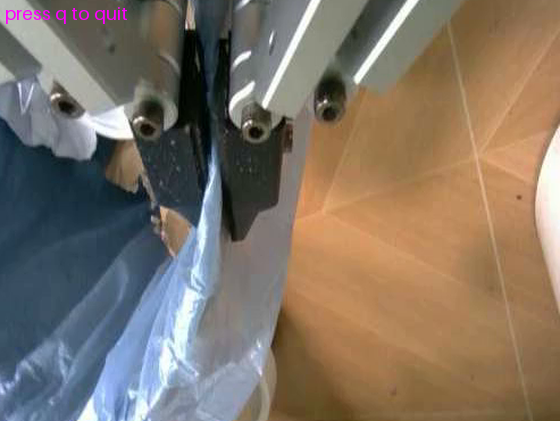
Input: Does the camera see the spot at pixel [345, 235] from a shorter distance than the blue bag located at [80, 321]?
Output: nope
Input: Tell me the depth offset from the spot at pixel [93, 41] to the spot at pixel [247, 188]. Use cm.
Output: 3.9 centimeters
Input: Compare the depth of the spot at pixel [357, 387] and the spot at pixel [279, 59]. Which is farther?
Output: the spot at pixel [357, 387]
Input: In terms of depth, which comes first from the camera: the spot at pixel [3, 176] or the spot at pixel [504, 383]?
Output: the spot at pixel [3, 176]
